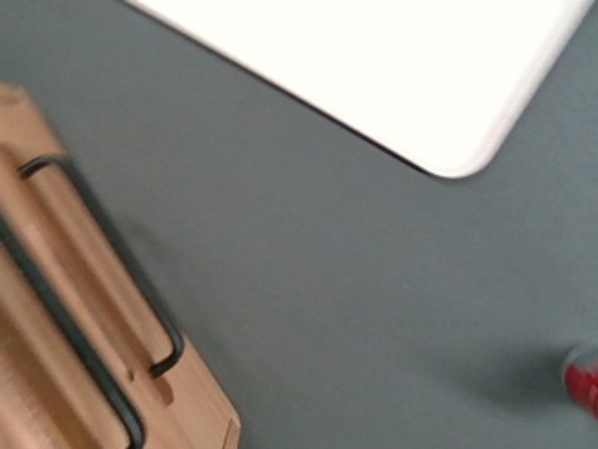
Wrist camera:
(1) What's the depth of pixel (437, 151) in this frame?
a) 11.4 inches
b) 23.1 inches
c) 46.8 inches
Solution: b)
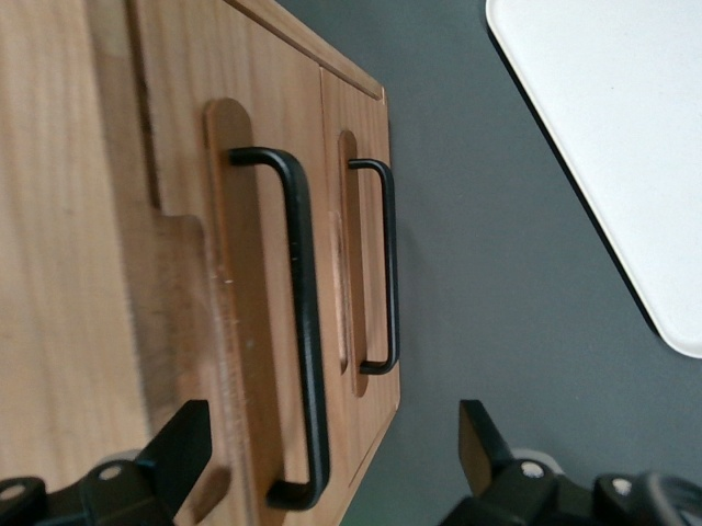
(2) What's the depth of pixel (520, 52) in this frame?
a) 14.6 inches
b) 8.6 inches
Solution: a)
